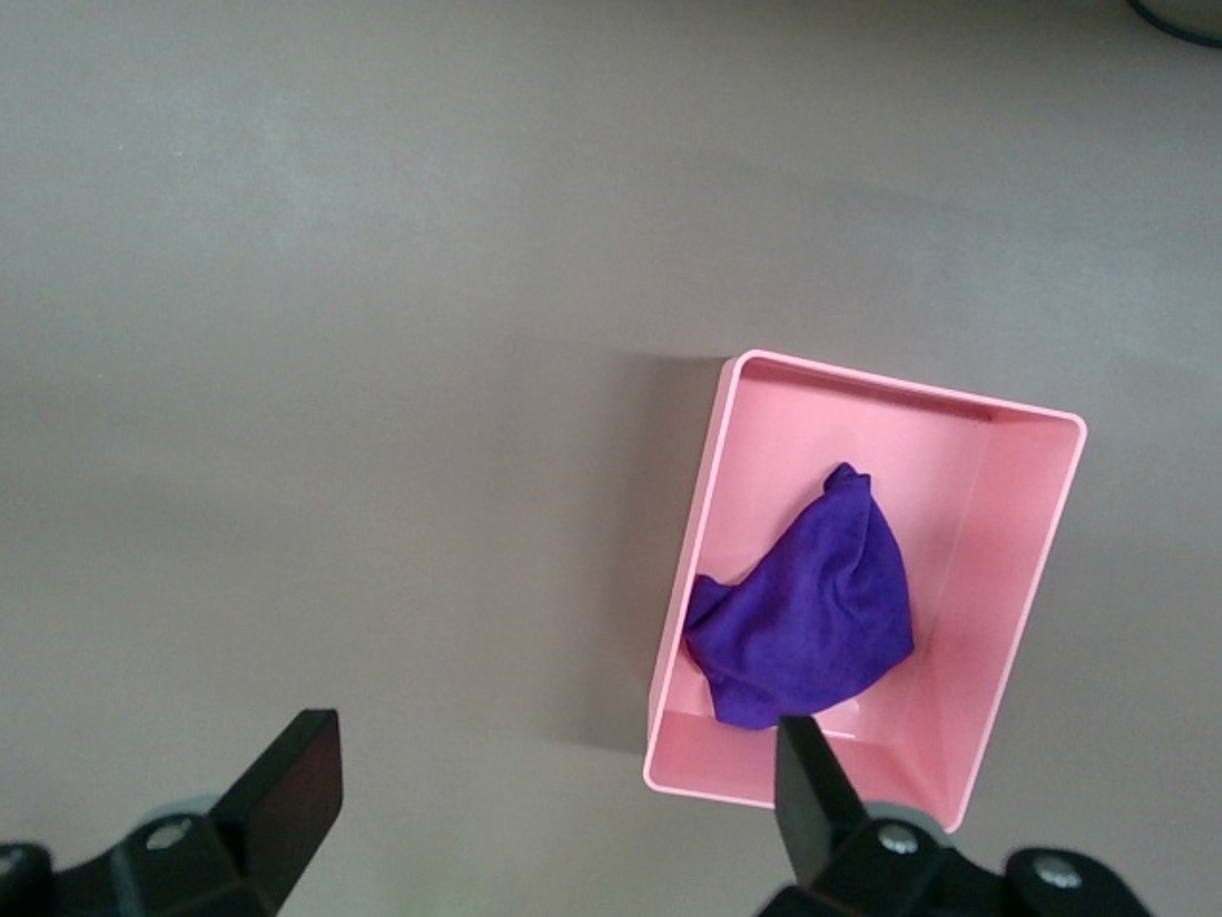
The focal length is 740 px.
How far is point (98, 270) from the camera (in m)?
0.550
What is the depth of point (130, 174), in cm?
53.8
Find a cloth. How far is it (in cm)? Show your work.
Pixel: (791, 640)
Opposite edges: (687, 647), (901, 558)
Size in pixels = sqrt((901 - 687)^2 + (647 - 558)^2) = 232 px
True size: about 18.8 cm
Distance = focal length * true size / size in pixels = 740 * 18.8 / 232 = 60.0 cm
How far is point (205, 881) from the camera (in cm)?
9.5
